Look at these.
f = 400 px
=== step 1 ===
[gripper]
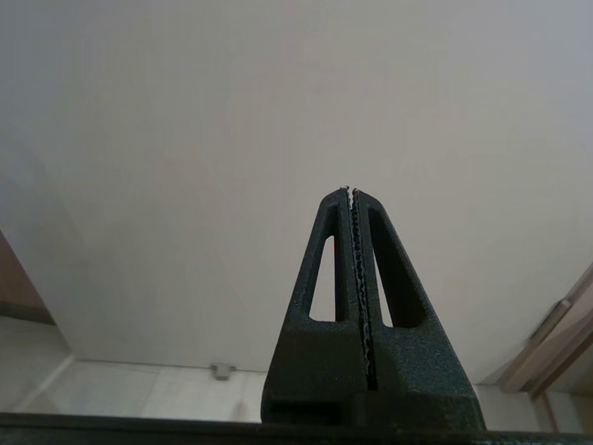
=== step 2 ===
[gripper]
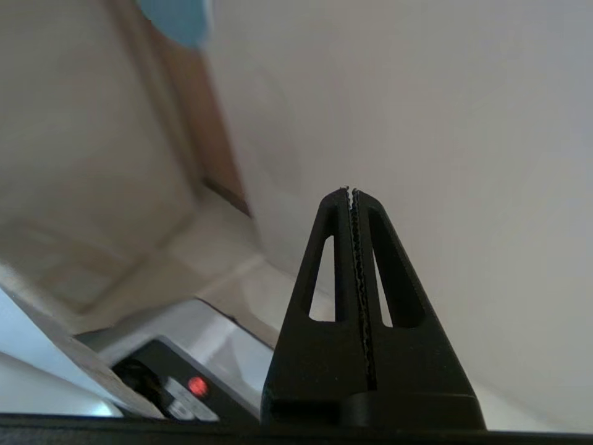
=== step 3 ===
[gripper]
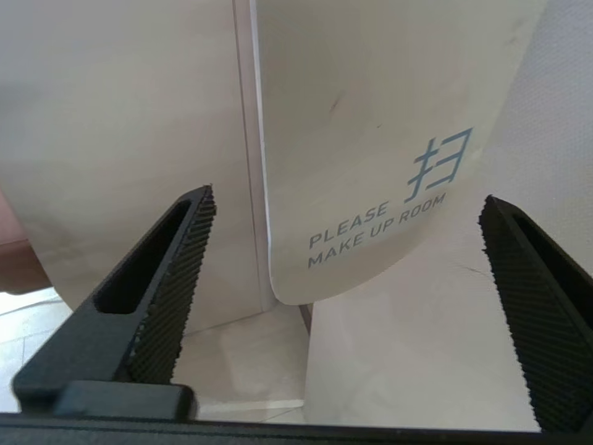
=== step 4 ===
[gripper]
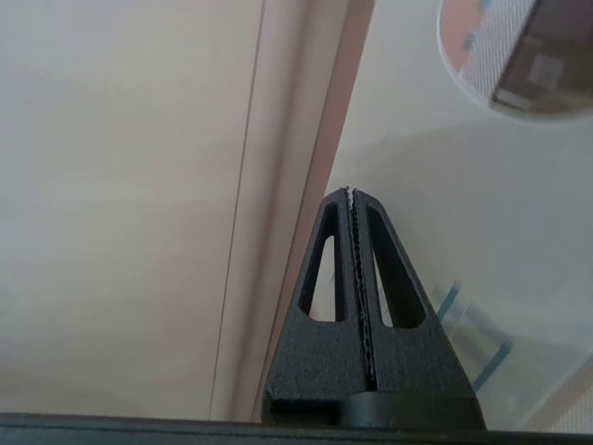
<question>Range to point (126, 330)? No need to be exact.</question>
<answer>60 centimetres</answer>
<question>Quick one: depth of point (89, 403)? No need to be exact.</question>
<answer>66 centimetres</answer>
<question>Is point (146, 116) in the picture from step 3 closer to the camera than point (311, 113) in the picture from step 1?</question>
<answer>no</answer>
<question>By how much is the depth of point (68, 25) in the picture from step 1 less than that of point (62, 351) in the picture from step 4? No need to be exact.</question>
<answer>15 centimetres</answer>
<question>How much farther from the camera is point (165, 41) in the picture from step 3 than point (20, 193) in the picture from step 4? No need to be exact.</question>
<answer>9 centimetres</answer>
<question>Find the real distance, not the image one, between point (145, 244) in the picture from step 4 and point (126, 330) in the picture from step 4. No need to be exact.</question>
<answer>16 centimetres</answer>
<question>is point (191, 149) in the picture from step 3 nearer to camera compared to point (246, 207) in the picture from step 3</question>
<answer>yes</answer>
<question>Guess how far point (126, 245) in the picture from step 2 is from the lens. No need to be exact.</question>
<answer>105 centimetres</answer>
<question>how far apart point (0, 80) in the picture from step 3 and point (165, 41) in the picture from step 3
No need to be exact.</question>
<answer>20 centimetres</answer>
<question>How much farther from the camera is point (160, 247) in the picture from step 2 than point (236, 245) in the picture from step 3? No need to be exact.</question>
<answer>27 centimetres</answer>
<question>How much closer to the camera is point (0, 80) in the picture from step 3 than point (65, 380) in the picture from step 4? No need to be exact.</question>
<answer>12 centimetres</answer>
